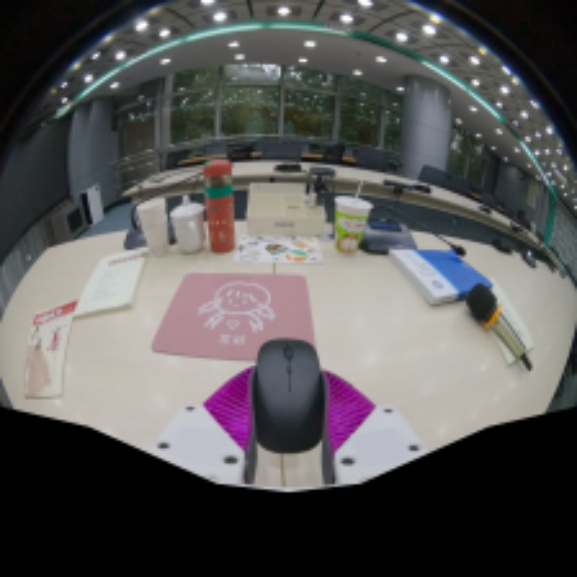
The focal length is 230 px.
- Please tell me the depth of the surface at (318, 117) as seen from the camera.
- 398.4 cm or so.
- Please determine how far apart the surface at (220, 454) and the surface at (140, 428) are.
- Just about 24.1 cm.
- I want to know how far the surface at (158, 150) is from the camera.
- Roughly 363.6 cm.
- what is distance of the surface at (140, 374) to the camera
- It's roughly 26.0 cm from the lens.
